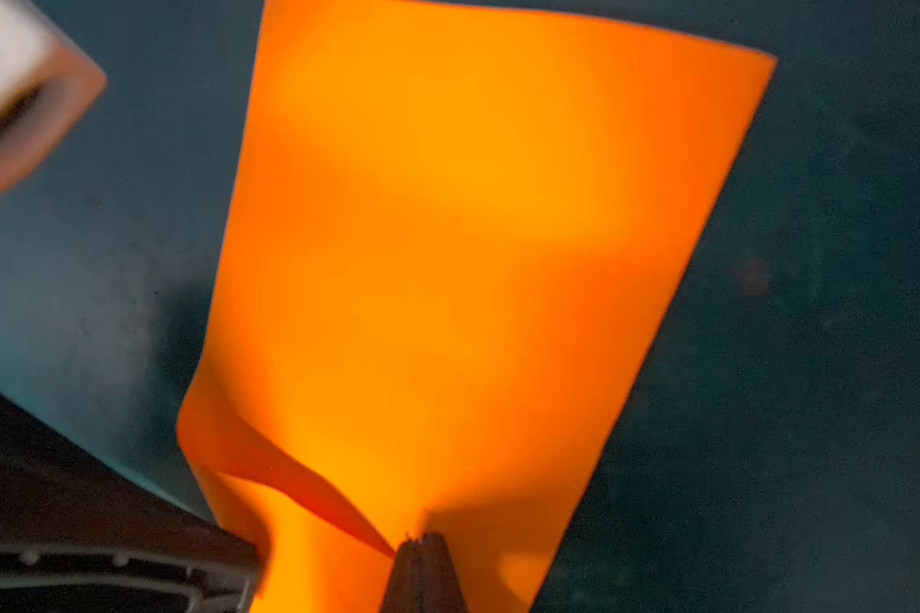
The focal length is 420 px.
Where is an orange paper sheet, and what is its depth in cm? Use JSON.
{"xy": [485, 166], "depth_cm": 8.2}
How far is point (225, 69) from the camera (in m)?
0.104
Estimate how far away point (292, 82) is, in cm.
9.6
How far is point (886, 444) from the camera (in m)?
0.066
